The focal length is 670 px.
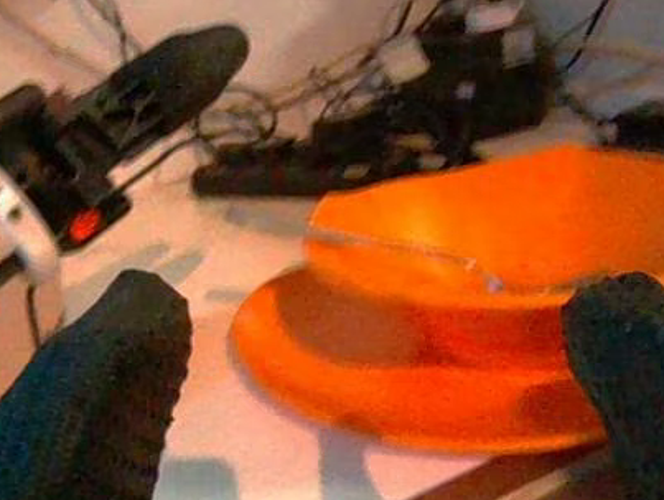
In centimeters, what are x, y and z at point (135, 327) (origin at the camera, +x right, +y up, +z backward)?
(-2.5, -1.0, -8.4)

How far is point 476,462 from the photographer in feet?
0.701

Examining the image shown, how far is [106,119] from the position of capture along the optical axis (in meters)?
0.263

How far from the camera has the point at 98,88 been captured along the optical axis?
26.9 centimetres

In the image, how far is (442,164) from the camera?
1.846ft

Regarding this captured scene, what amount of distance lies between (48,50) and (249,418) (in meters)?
0.640

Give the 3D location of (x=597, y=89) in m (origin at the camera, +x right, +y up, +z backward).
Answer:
(0.267, 0.161, -0.652)

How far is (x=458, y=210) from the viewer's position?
350 mm

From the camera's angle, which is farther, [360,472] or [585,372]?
[360,472]

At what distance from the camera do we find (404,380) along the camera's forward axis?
0.263 metres

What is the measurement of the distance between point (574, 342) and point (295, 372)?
0.195 m

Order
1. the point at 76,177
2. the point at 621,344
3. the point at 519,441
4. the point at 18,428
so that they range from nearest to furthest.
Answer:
the point at 18,428
the point at 621,344
the point at 519,441
the point at 76,177

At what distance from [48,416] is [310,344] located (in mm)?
241

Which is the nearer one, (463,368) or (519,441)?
(519,441)

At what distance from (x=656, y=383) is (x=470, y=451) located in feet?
0.474

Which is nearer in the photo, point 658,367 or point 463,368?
point 658,367

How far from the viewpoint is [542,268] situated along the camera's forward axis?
0.331 m

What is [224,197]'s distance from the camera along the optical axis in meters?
0.638

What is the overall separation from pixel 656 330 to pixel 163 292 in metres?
0.068

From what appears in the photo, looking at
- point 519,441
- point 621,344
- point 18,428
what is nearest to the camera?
point 18,428

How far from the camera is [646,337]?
0.080m

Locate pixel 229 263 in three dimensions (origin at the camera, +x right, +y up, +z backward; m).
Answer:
(-0.070, -0.009, -0.456)

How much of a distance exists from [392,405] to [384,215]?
0.117 meters
